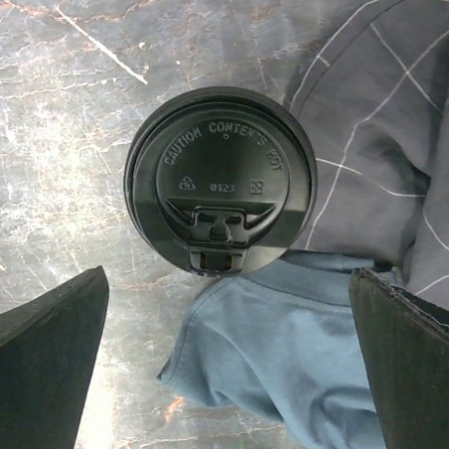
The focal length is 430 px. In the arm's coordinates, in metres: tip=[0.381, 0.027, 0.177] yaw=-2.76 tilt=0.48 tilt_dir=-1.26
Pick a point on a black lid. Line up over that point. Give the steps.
Black lid: at (221, 163)
Going straight down, the gripper lands at: (224, 220)
Offset right in the image ≈ -0.001 m
Offset up in the image ≈ 0.027 m
Image right, in the arm's axes = (cos(yaw), sin(yaw)) = (cos(-2.76), sin(-2.76)) = (-0.928, -0.372)
Image up, in the arm's axes = (-sin(yaw), cos(yaw)) = (0.372, -0.928)
Move = offset right × image right + offset up × image up = -0.001 × (-0.928, -0.372) + 0.027 × (0.372, -0.928) = (0.011, -0.025) m
Target = tip + move = (0.381, 0.027) + (0.011, -0.025) = (0.392, 0.002) m
Distance to move = √(0.011² + (-0.025)²) = 0.027 m
Lined up before moving (within 0.02 m)? 0.027 ≥ 0.02, so no
